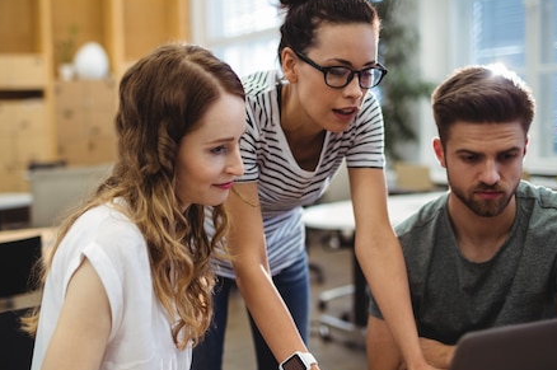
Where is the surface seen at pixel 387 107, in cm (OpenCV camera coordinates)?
(85, -61, 591)

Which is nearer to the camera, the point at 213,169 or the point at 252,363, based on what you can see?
the point at 213,169

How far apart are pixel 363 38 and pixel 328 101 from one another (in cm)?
13

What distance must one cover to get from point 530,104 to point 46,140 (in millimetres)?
7234

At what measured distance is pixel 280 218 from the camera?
6.09ft

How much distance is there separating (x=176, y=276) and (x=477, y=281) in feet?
2.16

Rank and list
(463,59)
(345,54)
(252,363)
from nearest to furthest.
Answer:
(345,54)
(252,363)
(463,59)

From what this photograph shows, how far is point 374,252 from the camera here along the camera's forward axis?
1.52 meters

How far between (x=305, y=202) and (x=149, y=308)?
834 millimetres

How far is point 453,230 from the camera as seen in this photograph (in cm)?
156

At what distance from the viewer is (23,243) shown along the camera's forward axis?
2.55 meters

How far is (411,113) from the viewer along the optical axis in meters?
6.18

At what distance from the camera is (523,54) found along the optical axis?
18.2 feet

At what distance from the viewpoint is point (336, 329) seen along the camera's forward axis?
13.7ft

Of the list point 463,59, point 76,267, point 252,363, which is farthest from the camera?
point 463,59

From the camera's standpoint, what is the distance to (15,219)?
534 cm

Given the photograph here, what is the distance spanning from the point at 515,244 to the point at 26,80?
7.34 meters

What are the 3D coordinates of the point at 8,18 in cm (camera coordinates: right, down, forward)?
(-310, -191, 838)

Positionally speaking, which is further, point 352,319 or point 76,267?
point 352,319

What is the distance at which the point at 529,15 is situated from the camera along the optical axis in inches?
214

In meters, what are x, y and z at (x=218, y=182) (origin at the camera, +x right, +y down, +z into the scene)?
(-0.09, 0.00, 1.13)

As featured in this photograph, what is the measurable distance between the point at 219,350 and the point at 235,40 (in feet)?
23.1

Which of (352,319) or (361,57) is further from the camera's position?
(352,319)
